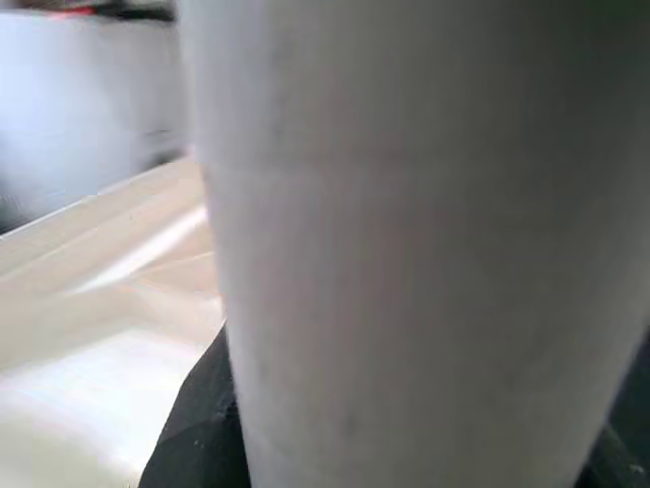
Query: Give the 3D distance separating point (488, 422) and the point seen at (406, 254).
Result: 0.031m
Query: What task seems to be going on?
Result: The gripper seems to be holding or grasping a large pale object, though the exact task is unclear.
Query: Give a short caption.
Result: Blurry close-up of a pale grey, tapered object
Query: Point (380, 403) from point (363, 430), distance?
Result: 0.006m
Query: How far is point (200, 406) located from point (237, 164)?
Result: 0.036m
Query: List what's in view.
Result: Large pale grey object, black gripper parts, shiny cream surface, blurred background
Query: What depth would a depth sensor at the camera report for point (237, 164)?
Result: 0.060m
